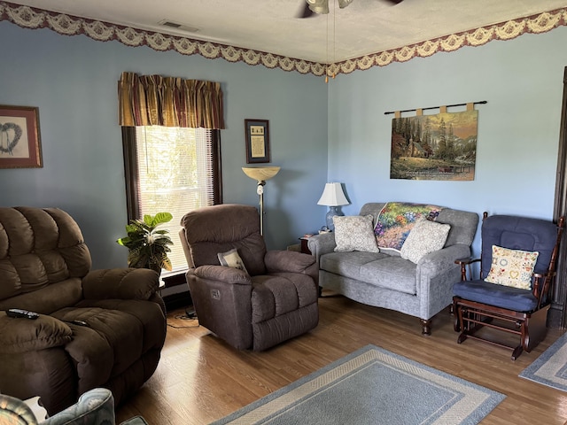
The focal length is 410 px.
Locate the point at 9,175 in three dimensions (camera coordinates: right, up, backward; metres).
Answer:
(-2.08, 0.28, -3.12)

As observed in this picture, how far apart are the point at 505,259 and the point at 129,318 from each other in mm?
2956

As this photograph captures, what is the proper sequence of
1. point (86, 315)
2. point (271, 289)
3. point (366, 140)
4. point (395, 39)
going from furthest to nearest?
point (366, 140), point (395, 39), point (271, 289), point (86, 315)

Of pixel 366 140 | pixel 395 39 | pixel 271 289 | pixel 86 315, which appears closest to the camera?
pixel 86 315

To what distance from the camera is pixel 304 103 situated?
5.03 meters

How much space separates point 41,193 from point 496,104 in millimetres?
4016

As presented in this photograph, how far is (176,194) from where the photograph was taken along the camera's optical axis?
161 inches

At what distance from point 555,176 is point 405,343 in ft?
6.26

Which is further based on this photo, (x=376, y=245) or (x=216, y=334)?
(x=376, y=245)

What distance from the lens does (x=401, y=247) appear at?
405 centimetres

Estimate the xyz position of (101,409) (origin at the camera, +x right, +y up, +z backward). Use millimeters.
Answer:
(-508, -550, -1151)

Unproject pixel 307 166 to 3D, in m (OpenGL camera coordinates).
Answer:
(0.30, 0.57, -5.13)

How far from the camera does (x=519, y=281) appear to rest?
3.34 m

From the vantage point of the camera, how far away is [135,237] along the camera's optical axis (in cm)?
347

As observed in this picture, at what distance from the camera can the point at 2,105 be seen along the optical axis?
3057 millimetres

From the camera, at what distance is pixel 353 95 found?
4.98m

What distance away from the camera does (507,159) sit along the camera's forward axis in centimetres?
378

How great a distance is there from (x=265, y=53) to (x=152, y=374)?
3.43m

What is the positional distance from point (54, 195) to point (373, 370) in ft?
9.24

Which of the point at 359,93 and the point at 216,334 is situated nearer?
the point at 216,334

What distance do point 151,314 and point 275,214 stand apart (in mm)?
2404

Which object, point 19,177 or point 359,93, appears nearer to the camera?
point 19,177

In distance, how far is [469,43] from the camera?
12.8ft
